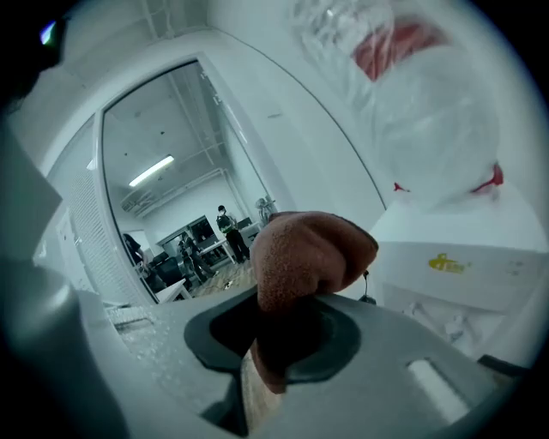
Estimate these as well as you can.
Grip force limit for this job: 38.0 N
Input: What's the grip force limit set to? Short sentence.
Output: The grip force limit is 38.0 N.
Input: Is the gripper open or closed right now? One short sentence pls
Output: It looks closed on the reddish-brown cloth.
Input: More than 0.1 feet between the camera and the brown cloth at 308,253? True or false?
Output: true
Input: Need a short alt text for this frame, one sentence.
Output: A wrist camera view of a gripper with a reddish-brown cloth in front of it, with people in a room seen through an opening behind.
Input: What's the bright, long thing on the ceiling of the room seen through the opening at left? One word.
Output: Light
Input: Need depth of the point at 199,252 from the camera. I need it in feet. Round it. Number only.
Output: 11
Input: Guess how far the point at 171,171 is from the lens. I need it in feet. Round it. Number only.
Output: 10
Input: State how much farther from the camera the point at 209,236 is than the point at 175,150. I need it in feet. Round it. Number only.
Output: 5
